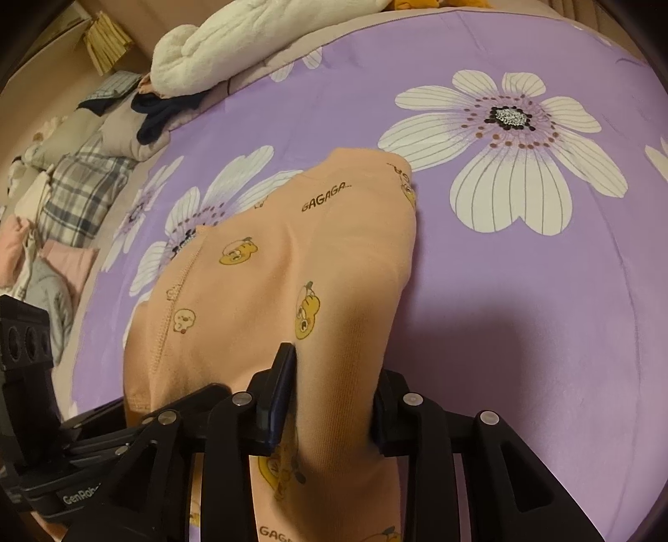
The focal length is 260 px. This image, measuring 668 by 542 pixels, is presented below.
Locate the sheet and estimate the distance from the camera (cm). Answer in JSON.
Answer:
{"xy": [542, 292], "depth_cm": 9.9}

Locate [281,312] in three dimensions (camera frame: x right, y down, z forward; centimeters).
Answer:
(-2.8, 1.3, 13.5)

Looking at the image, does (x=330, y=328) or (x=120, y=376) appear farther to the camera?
(x=120, y=376)

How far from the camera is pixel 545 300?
0.318 feet

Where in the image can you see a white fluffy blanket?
(250,37)

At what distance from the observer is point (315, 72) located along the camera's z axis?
31.5 centimetres

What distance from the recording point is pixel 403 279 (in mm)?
104

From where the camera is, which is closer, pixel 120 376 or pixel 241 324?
pixel 241 324

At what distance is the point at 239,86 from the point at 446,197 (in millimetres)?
514

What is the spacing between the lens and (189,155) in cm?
36.9

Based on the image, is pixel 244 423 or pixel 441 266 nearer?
pixel 244 423

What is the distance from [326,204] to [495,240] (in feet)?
0.311

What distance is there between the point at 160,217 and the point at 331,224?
12.41 inches

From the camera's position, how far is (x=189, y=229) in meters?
0.246

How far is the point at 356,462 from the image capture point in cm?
7.5

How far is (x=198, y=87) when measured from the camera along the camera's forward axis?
1.176 feet

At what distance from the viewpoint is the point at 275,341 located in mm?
132

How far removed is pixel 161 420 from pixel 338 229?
10.3cm

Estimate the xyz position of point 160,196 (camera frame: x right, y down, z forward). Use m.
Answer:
(-0.291, -0.153, 0.343)
